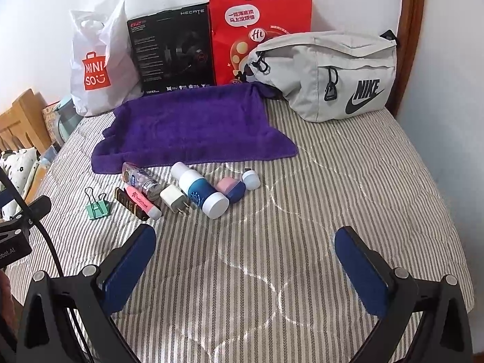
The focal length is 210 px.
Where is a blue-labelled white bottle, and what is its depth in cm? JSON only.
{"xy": [200, 192], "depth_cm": 27.2}
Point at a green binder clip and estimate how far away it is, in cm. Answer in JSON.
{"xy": [98, 208], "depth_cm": 27.7}
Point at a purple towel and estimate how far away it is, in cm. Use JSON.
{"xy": [213, 124], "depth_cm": 41.8}
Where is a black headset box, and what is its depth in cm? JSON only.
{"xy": [170, 42], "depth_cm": 42.0}
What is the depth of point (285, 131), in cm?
40.3
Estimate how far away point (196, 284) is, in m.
0.219
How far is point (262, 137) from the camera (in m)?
0.334
